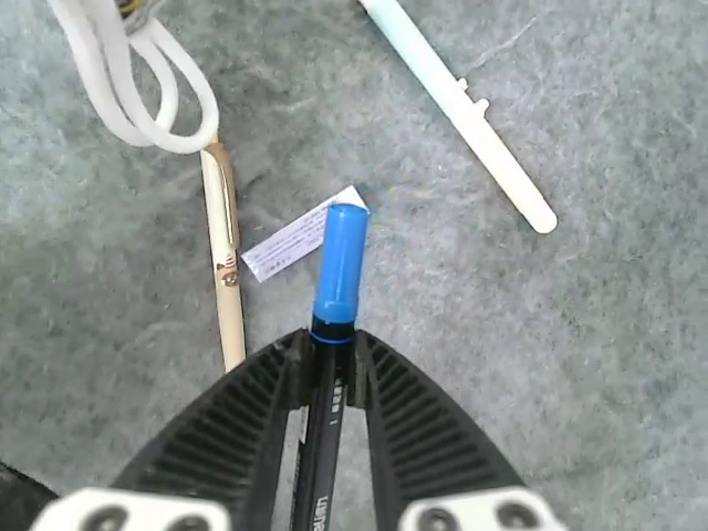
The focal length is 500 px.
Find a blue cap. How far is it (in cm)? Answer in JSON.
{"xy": [340, 264], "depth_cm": 12.7}
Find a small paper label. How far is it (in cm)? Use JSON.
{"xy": [290, 242], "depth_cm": 24.2}
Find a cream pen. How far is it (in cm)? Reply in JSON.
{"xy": [229, 304], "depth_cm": 24.4}
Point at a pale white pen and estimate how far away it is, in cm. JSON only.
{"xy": [459, 100], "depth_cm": 22.5}
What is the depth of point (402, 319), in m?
0.252
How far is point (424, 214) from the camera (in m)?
0.242
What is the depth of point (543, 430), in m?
0.266
